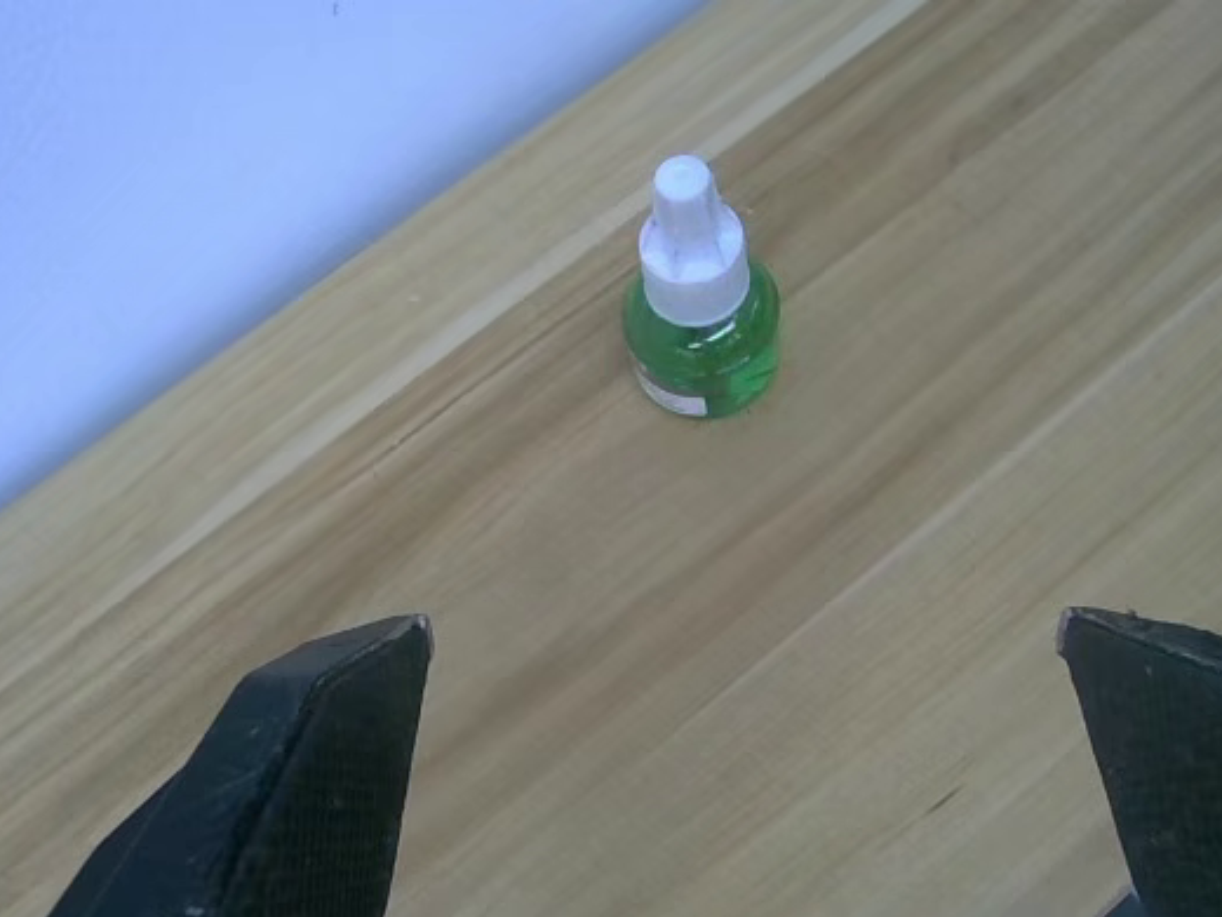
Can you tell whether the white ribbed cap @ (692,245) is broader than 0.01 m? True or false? True
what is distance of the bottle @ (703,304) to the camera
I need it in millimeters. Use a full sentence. From where the picture was taken, the bottle @ (703,304) is about 228 mm away.
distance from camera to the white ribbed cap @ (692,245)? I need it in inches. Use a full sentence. The camera is separated from the white ribbed cap @ (692,245) by 8.3 in.
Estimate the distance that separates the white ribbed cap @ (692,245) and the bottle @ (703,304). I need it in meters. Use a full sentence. The segment joining the white ribbed cap @ (692,245) and the bottle @ (703,304) has a length of 0.019 m.
